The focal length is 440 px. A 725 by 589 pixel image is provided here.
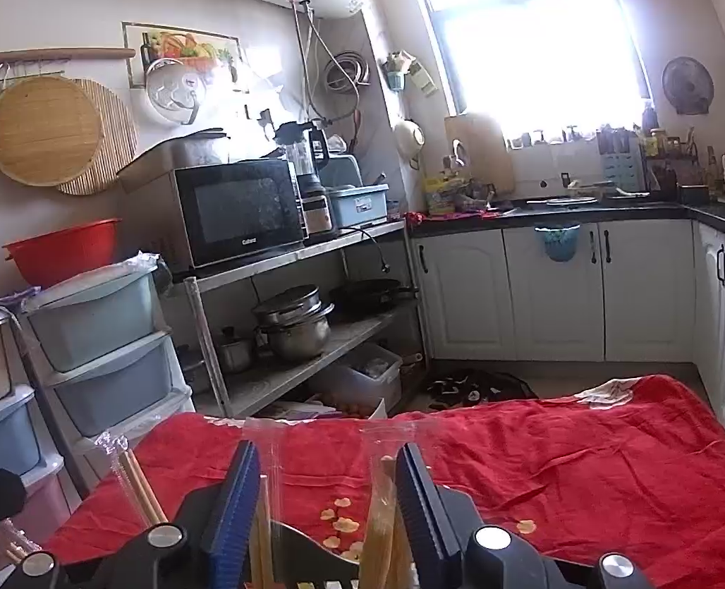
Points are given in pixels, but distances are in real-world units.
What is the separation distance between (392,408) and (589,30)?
218.7 cm

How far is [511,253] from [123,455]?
1711mm

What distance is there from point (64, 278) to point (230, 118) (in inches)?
41.09

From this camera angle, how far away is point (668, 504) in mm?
274

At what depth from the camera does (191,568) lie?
0.209 ft

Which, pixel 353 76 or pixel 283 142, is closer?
pixel 283 142

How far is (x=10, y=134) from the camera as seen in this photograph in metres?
0.819

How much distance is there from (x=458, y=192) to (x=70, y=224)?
1758 mm

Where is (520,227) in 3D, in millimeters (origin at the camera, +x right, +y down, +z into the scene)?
(636, -281, 1660)

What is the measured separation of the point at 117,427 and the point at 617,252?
1.731 metres

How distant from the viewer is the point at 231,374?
1.286m

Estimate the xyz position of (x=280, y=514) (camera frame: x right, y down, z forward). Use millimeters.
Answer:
(-81, 220, 390)

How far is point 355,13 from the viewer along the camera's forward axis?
1974 mm

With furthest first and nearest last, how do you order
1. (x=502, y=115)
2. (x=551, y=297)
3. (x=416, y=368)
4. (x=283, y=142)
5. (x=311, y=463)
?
(x=502, y=115) → (x=416, y=368) → (x=551, y=297) → (x=283, y=142) → (x=311, y=463)

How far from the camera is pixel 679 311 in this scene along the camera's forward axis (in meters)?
1.391

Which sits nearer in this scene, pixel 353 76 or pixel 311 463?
pixel 311 463

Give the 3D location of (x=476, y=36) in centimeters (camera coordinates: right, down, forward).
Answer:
(66.7, -148.7, 210.0)

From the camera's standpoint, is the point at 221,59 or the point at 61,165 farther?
the point at 221,59

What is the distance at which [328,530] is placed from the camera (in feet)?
1.162

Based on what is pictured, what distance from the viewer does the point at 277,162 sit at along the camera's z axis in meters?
1.201

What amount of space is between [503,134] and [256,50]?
1.291 m

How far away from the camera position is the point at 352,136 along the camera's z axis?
6.963ft

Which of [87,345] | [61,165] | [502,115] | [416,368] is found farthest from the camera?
[502,115]
